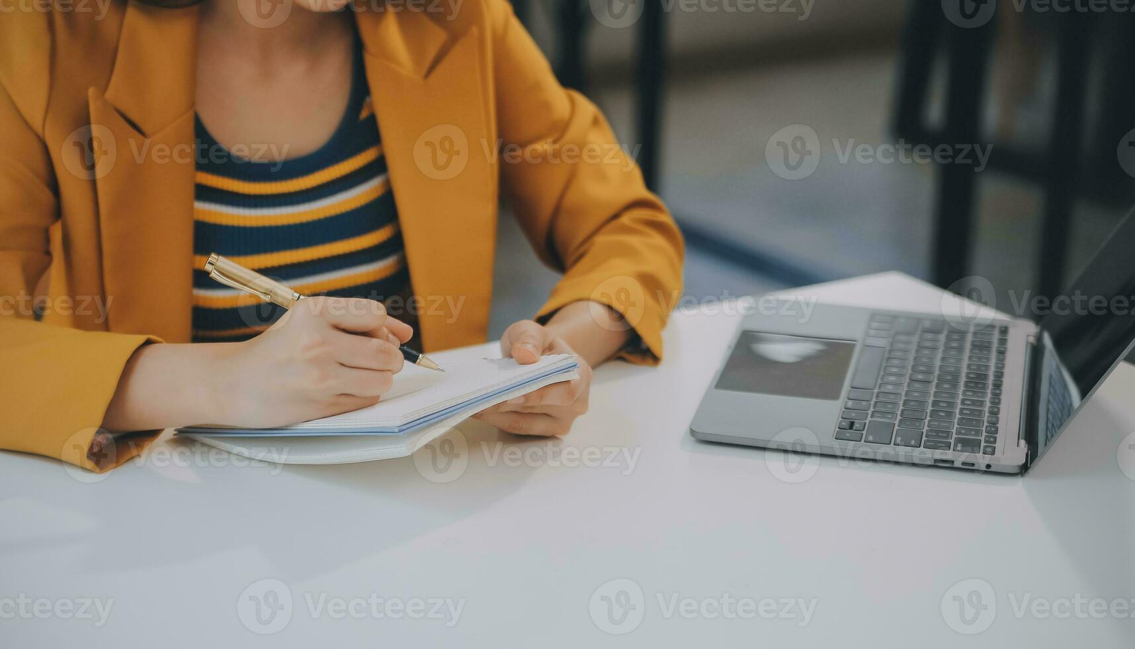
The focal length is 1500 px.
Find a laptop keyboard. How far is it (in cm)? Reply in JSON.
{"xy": [926, 387], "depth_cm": 89.4}
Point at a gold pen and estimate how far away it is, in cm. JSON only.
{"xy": [282, 296], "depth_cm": 84.5}
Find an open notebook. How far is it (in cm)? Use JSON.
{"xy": [393, 415], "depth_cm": 79.3}
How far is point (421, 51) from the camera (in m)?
1.059
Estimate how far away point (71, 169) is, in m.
0.936
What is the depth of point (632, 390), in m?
0.934
